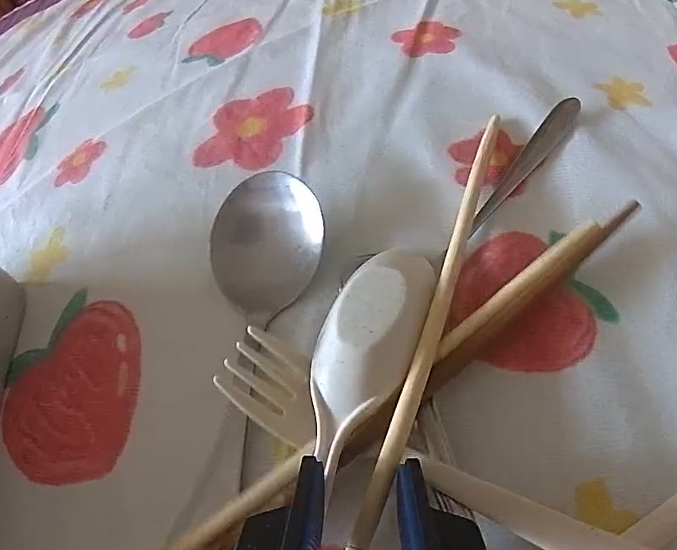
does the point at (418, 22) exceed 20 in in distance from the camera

No

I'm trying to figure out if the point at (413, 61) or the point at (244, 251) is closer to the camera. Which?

The point at (244, 251)

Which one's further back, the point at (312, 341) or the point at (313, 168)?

The point at (313, 168)

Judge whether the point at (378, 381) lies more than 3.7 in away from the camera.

Yes

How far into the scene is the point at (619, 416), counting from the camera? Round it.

Approximately 5 in

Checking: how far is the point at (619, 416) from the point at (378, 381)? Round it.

Approximately 3 in

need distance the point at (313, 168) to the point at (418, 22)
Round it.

Approximately 5 in

